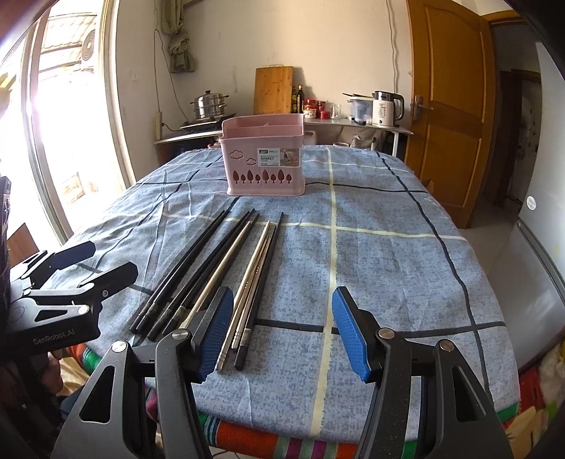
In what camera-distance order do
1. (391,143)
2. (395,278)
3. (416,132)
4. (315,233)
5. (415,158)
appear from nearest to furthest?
(395,278) < (315,233) < (416,132) < (415,158) < (391,143)

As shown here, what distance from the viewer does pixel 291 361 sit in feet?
0.499

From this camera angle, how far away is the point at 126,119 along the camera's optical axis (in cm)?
105.0

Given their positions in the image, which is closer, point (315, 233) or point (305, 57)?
point (315, 233)

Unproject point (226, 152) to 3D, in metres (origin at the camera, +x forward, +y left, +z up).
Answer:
(0.353, 0.095, 0.148)

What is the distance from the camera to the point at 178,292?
215 mm

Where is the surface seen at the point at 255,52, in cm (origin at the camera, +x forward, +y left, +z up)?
(127.3, 20.6, 148.6)

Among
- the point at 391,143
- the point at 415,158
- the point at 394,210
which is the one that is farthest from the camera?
the point at 391,143

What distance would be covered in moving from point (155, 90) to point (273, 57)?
96.1 cm

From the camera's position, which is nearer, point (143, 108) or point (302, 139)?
point (302, 139)

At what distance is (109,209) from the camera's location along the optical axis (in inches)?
15.69

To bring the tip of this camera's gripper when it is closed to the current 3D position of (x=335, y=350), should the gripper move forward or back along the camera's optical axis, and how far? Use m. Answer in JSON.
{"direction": "forward", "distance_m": 0.026}

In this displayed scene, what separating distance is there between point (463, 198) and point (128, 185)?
103.15 inches

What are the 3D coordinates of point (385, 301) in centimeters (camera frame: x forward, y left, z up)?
(18.8, -10.1, -6.2)

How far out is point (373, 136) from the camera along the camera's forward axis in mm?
1413

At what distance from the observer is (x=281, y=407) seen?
0.119 metres

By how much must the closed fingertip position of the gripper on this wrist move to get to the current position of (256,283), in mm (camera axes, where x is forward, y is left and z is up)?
(89, 26, -11)

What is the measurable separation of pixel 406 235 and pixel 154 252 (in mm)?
355

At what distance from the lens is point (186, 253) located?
261 millimetres

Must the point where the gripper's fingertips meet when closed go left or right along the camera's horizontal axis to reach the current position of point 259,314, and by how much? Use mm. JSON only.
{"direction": "left", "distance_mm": 21}

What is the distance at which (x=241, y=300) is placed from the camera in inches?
7.92

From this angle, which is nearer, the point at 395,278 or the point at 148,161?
the point at 395,278

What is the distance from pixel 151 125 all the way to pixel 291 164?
1.551 metres

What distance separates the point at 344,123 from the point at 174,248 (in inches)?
49.93

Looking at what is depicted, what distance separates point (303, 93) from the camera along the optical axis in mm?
1398

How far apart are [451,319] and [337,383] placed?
134mm

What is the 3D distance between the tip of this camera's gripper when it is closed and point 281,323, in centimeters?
6.5
